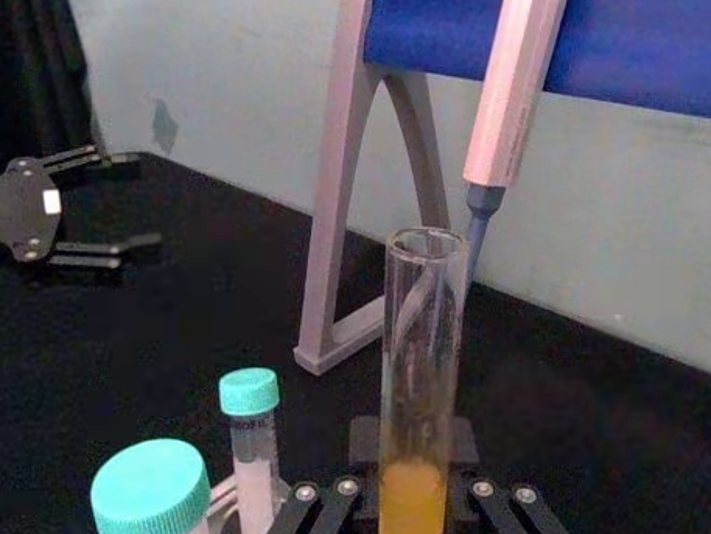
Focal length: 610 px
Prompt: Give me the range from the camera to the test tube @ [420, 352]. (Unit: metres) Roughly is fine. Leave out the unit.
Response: 0.12

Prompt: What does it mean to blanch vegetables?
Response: Boil briefly, then cool in ice water

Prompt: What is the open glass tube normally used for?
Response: Holding or mixing liquid samples

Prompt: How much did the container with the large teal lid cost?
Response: Can't tell from the photo

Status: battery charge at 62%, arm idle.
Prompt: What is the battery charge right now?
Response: The battery charge is at 62%.

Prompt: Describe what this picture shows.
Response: A clear glass tube with orange liquid at the bottom is held between gripper fingers over a black surface, with two teal-capped containers, a grey stand and another gripper nearby.

